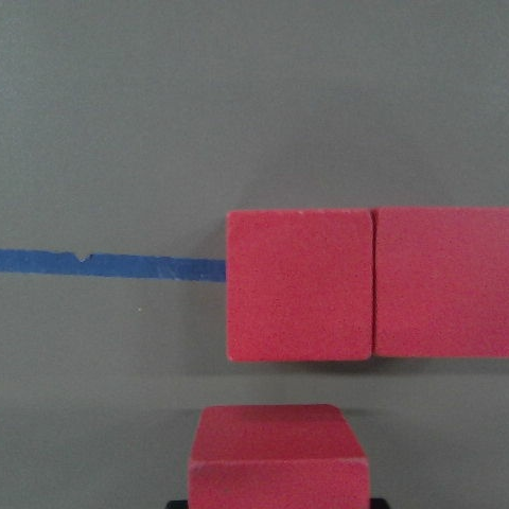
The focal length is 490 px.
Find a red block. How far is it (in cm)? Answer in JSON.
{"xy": [295, 456], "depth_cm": 14.5}
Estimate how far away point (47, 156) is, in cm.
21.1
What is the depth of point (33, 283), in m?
0.214
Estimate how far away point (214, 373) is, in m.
0.217
